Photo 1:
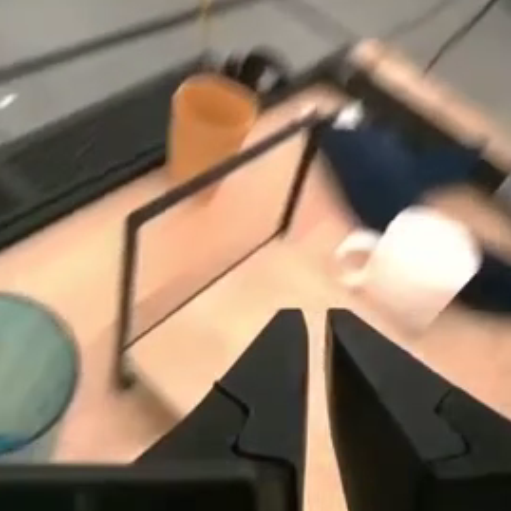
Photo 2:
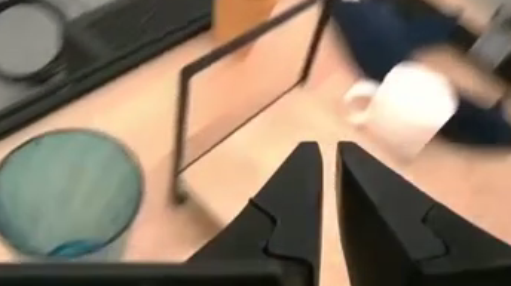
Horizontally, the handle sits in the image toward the right.
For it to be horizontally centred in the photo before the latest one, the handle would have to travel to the left.
